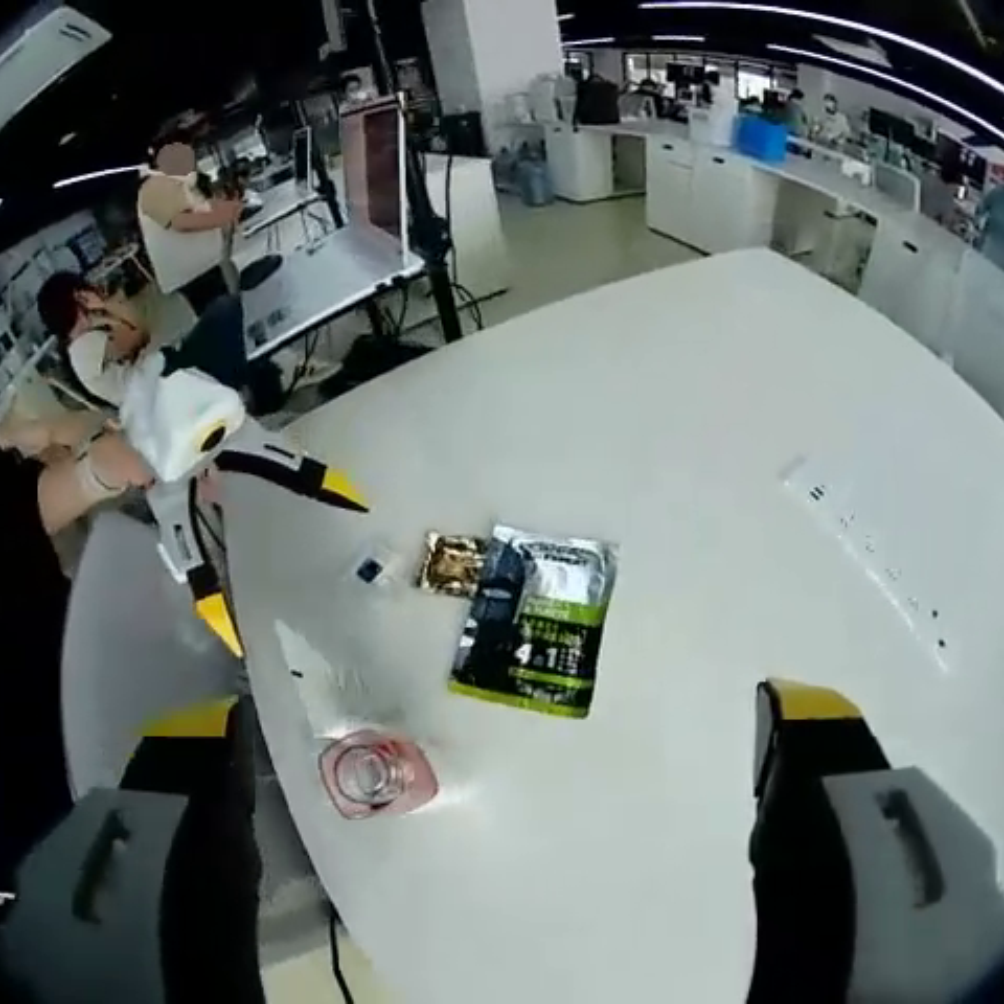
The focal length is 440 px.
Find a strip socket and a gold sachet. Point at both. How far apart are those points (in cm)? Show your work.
Strip socket: at (864, 549), depth ≈ 33.5 cm
Gold sachet: at (450, 559), depth ≈ 40.3 cm
Gap across the image ≈ 41.7 cm
Depth gap = 40.3 - 33.5 = 6.8 cm
Distance = √(gap across the image² + depth gap²) = √(41.7² + 6.8²) = 42.3 cm
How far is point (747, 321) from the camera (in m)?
0.578
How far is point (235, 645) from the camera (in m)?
0.246
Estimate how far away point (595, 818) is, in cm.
25.3
